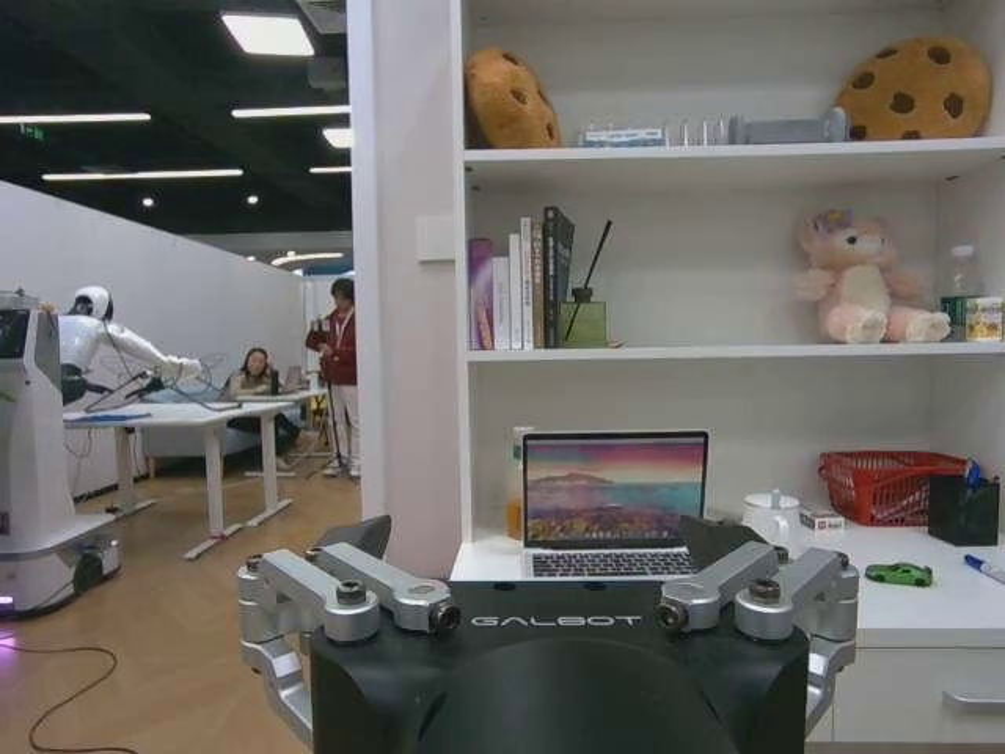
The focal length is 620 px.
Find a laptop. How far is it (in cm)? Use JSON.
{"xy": [608, 495], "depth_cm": 100.8}
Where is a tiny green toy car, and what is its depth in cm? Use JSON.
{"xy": [908, 574], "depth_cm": 88.6}
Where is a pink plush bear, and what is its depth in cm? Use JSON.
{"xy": [856, 281], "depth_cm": 117.2}
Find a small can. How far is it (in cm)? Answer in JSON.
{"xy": [979, 305], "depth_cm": 109.4}
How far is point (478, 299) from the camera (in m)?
1.134
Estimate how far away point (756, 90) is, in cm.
125.5
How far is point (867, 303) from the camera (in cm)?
115.3
